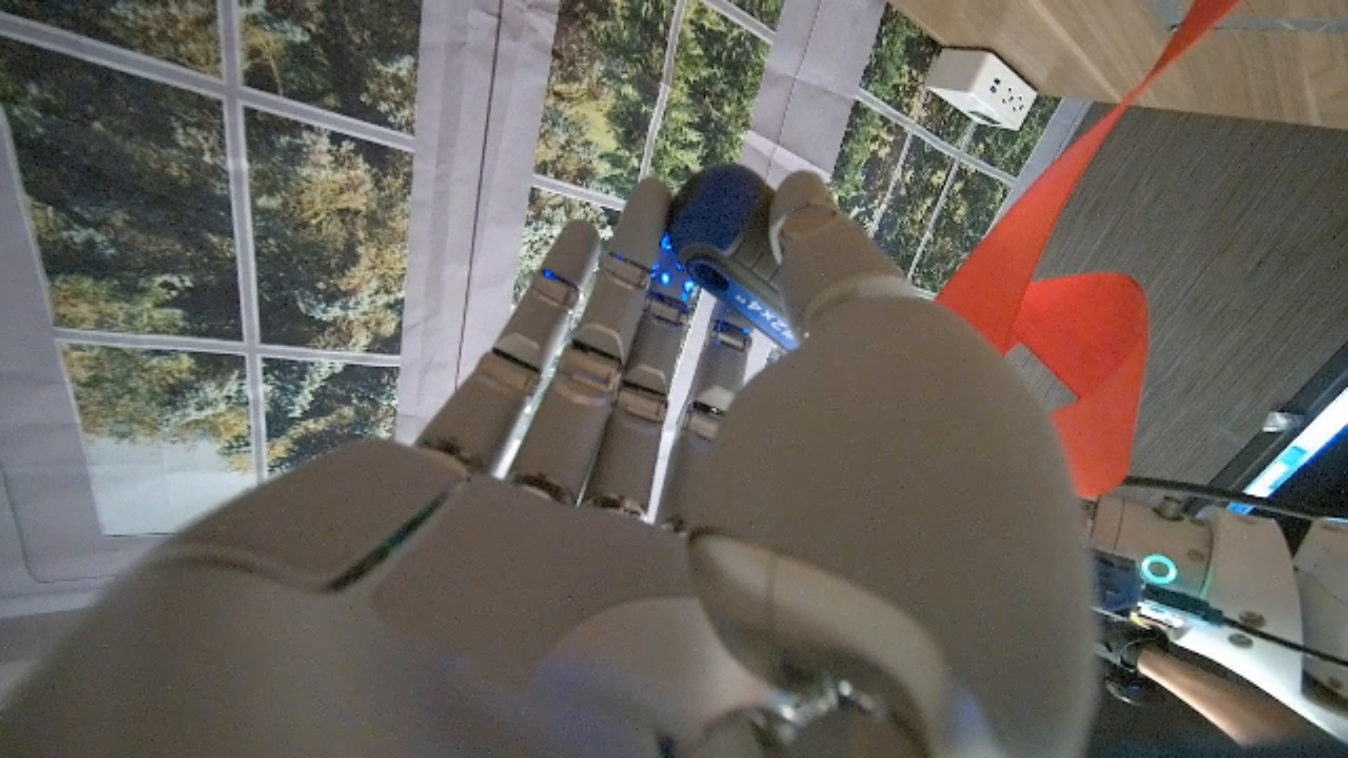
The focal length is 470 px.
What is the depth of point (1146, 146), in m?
1.390
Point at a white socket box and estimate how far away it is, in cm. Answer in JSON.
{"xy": [986, 85], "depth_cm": 59.3}
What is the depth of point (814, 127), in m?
0.589
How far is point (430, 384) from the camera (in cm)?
51.6
